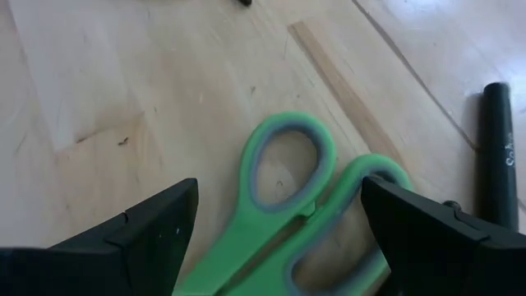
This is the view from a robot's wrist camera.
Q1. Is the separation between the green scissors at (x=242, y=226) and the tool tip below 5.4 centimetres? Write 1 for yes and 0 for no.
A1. 1

